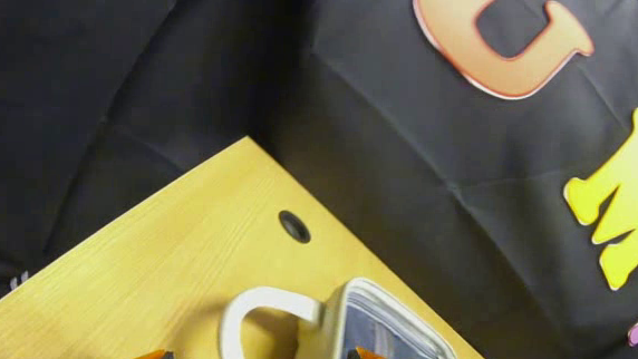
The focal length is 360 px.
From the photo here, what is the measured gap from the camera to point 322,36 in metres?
0.457

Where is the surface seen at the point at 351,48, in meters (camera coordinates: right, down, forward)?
(0.050, -0.207, 0.461)

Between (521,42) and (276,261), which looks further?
(521,42)

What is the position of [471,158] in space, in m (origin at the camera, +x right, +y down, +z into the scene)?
(0.233, -0.039, 0.504)

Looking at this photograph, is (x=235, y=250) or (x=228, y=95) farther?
(x=228, y=95)

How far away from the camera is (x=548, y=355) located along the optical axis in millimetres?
609

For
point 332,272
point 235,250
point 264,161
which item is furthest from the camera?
point 264,161

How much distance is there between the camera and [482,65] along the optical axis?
0.462 m

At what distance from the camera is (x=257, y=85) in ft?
1.600

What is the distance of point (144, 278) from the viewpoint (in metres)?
0.185

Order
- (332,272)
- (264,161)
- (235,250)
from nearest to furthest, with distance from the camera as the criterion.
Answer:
(235,250) < (332,272) < (264,161)

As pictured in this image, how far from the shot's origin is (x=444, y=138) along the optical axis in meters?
0.497

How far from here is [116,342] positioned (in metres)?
0.137

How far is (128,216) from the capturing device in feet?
0.706

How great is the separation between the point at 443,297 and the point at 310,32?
53.6cm

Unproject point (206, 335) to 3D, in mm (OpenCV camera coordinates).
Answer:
(-66, 107, 187)

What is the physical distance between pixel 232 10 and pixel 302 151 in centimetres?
25.8

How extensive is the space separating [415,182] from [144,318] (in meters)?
0.437

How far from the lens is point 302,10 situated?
0.445 metres

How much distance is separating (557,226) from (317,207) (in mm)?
436

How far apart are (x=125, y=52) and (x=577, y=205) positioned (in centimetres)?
77.1

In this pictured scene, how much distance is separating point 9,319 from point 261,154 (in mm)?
428

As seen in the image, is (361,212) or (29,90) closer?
(29,90)
